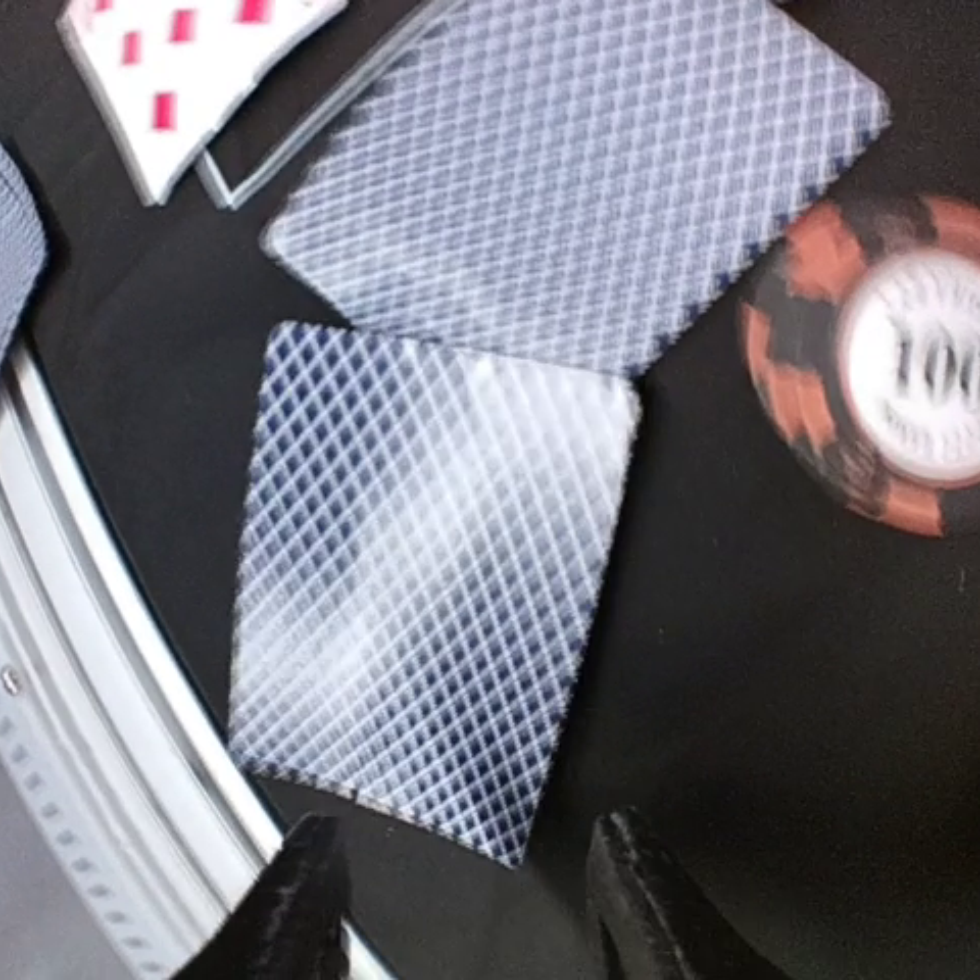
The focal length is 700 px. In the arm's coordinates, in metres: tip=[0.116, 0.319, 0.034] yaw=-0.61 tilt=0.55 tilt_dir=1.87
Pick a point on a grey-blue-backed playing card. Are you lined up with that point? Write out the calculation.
Grey-blue-backed playing card: pixel (435, 495)
Spot straight below the gripper: (517, 781)
Gap right in the image ≈ -0.014 m
Gap up in the image ≈ 0.049 m
Image right, in the arm's axes = (cos(yaw), sin(yaw)) = (cos(-0.61), sin(-0.61)) = (0.820, -0.573)
Image up, in the arm's axes = (-sin(yaw), cos(yaw)) = (0.573, 0.820)
Move = gap right × image right + gap up × image up = -0.014 × (0.820, -0.573) + 0.049 × (0.573, 0.820) = (0.017, 0.048) m
Goal = tip + move = (0.116, 0.319) + (0.017, 0.048) = (0.133, 0.367) m
Length of the move = √(0.017² + 0.048²) = 0.051 m
Lined up (within 0.02 m)? 0.051 ≥ 0.02, so no
